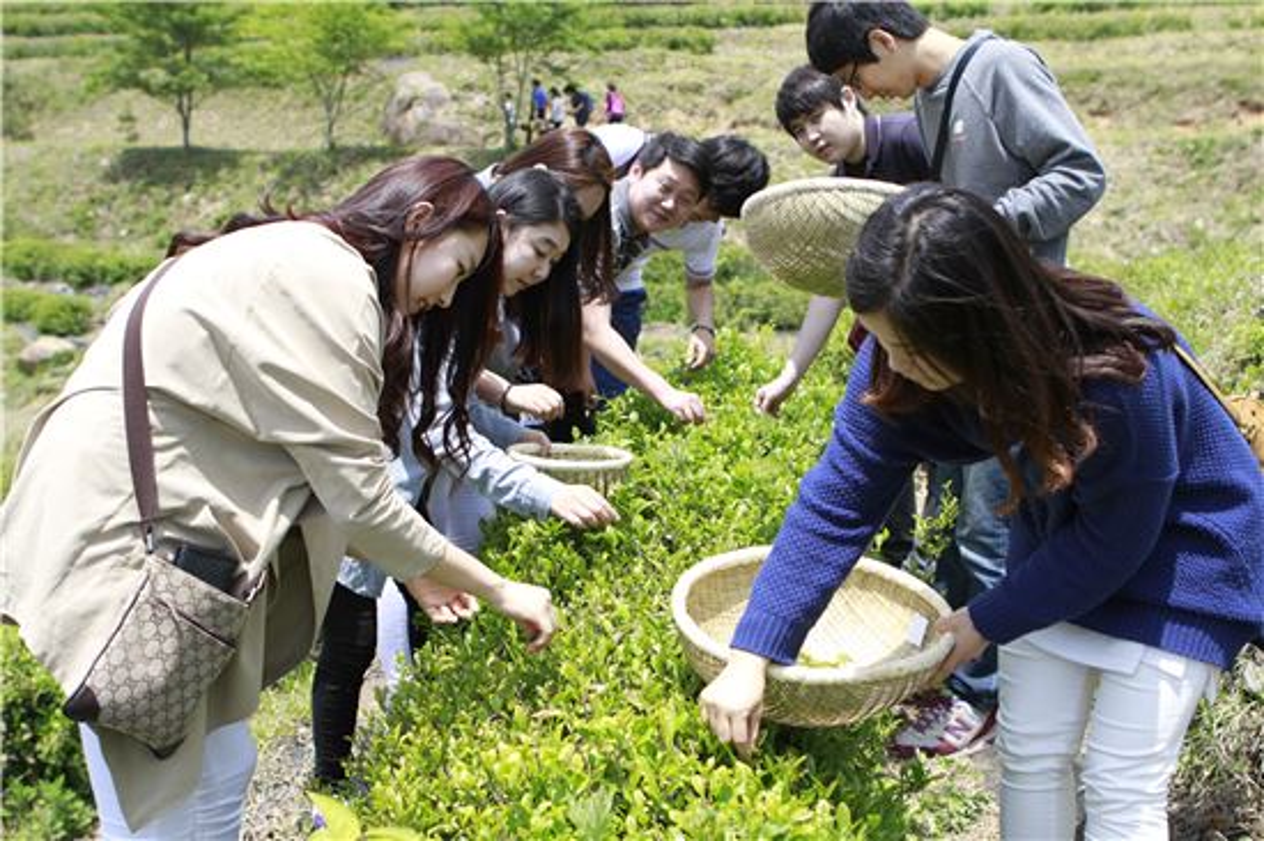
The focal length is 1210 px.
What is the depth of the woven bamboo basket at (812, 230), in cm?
293.6
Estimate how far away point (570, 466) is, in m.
2.861
